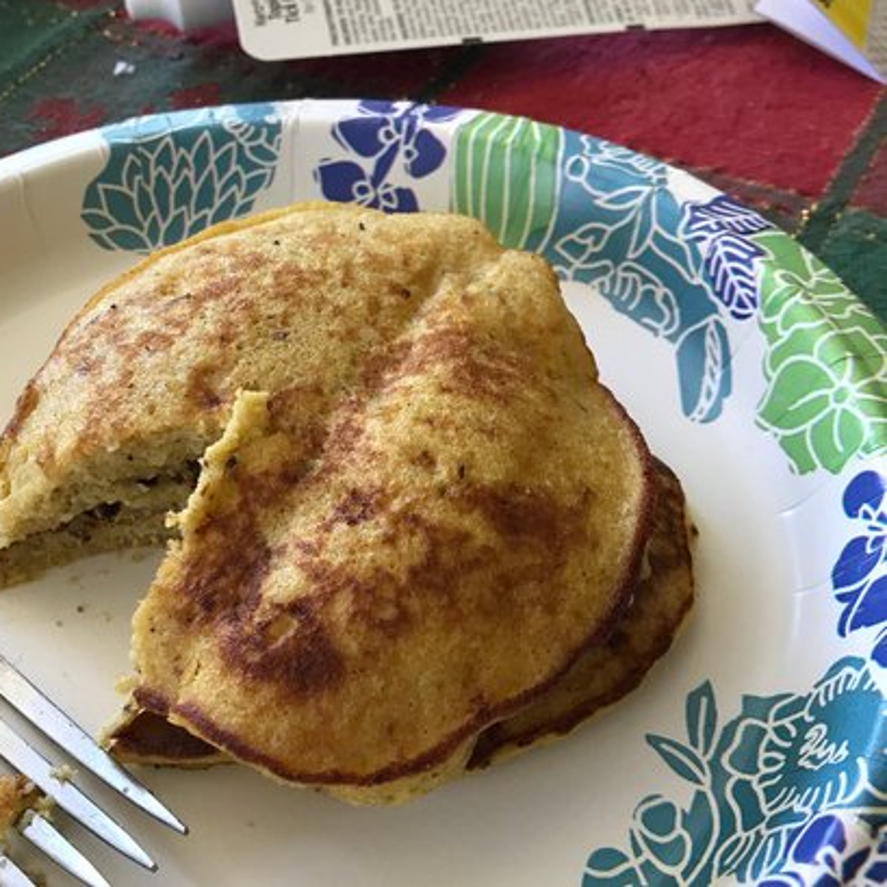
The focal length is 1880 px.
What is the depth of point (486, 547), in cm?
30.8
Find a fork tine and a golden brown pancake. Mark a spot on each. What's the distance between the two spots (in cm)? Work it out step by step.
Fork tine: pixel (76, 742), depth ~ 31.7 cm
Golden brown pancake: pixel (335, 486), depth ~ 31.5 cm
Offset across the image ~ 6.1 cm
Depth offset = 31.7 - 31.5 = 0.2 cm
Total distance = sqrt(offset across the image**2 + depth offset**2) = sqrt(6.1**2 + 0.2**2) = 6.1 cm
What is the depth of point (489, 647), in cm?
30.3
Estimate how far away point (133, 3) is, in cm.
46.8
